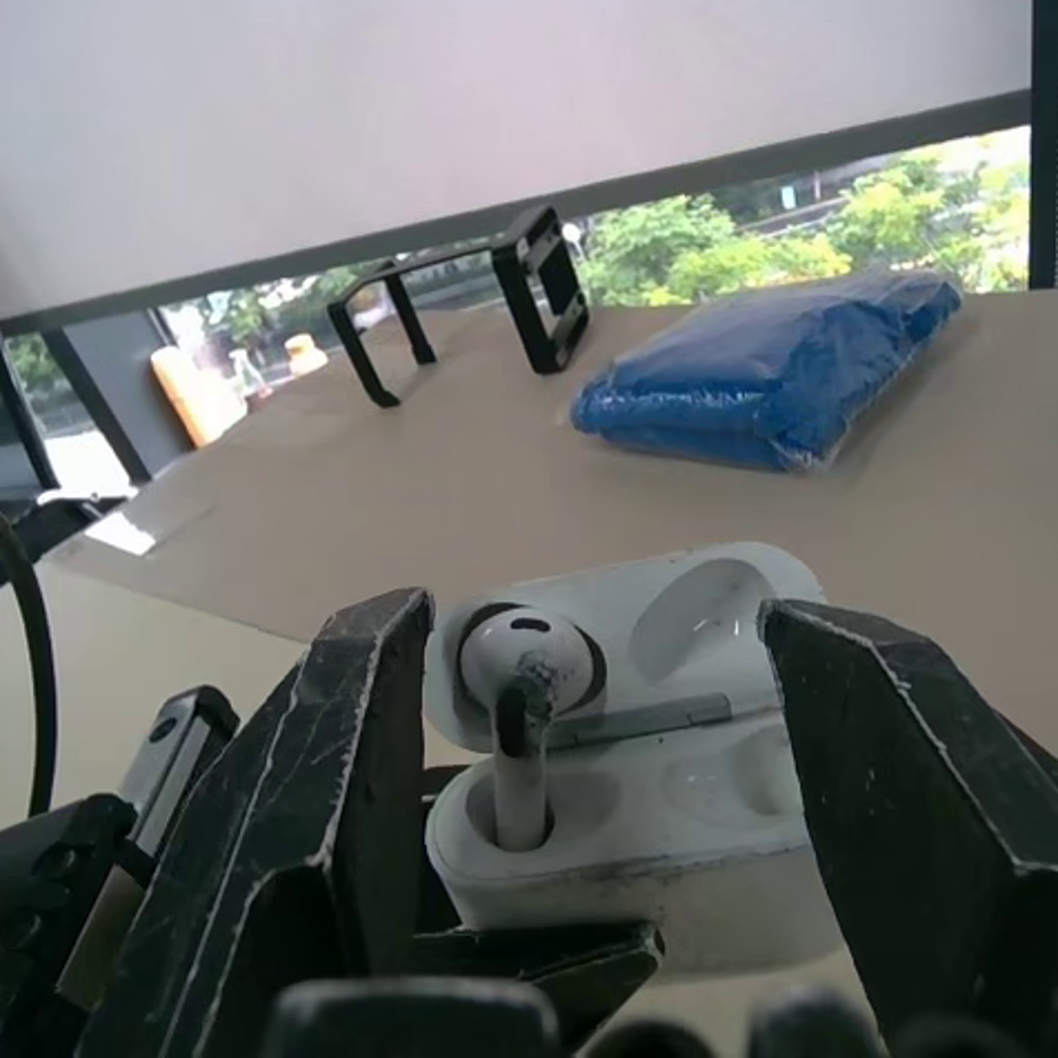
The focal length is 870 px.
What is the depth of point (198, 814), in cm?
6.2
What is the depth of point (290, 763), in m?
0.065
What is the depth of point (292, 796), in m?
0.062
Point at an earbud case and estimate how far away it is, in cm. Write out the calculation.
Location: (699, 845)
Edges: (619, 566), (633, 919)
Apparent size = √((633 - 619)² + (919 - 566)²) = 353 px
Real size ≈ 4.2 cm
Depth = focal length × real size / apparent size = 870 × 4.2 / 353 = 10.4 cm
